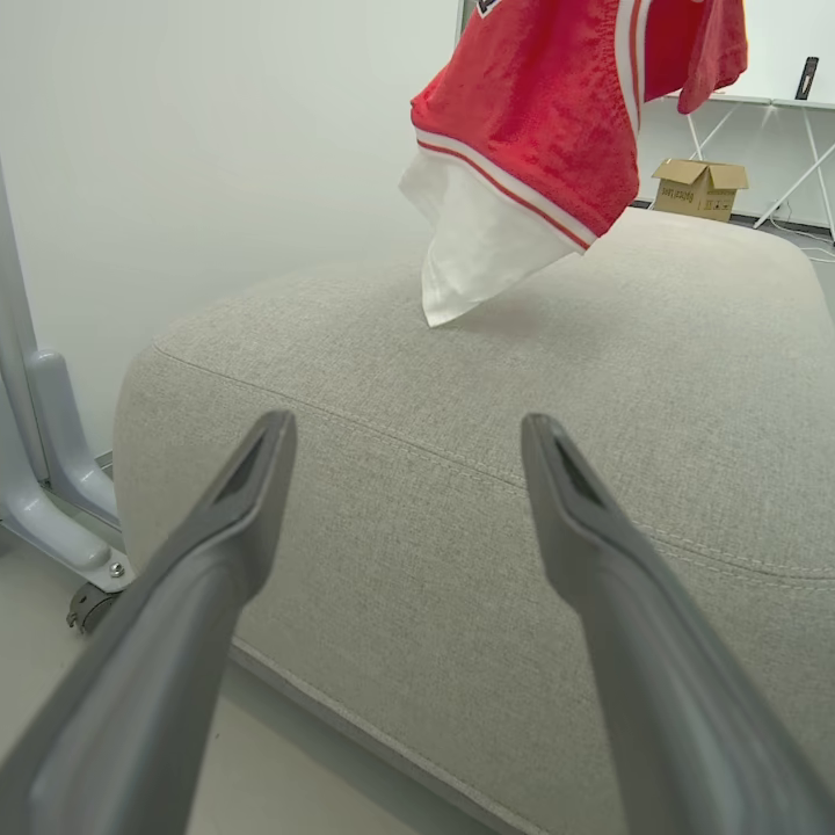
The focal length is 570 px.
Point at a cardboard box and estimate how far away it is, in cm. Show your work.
Pixel: (697, 183)
Edges: (660, 184), (735, 193)
Span in pixels = √((735 - 660)² + (193 - 184)²) = 76 px
Real span ≈ 35.0 cm
Distance from the camera = focal length × real span / span in pixels = 570 × 35.0 / 76 = 262.5 cm
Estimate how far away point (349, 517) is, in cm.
33.1
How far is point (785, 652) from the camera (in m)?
0.247
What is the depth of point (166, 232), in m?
0.713
